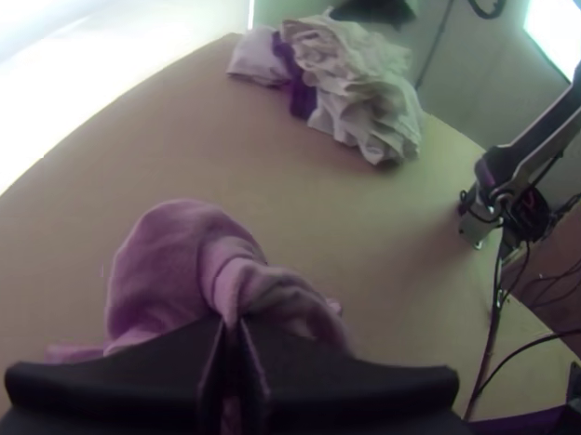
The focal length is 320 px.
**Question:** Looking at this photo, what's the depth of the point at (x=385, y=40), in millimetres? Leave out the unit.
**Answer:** 548

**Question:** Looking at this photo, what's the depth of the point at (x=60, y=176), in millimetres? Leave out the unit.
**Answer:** 405

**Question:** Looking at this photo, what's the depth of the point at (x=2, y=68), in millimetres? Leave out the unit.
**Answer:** 351

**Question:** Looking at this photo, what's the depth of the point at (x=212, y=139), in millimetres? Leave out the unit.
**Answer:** 497

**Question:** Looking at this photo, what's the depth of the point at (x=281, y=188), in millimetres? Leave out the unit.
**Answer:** 463

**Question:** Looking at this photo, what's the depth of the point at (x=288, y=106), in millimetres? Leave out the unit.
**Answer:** 582

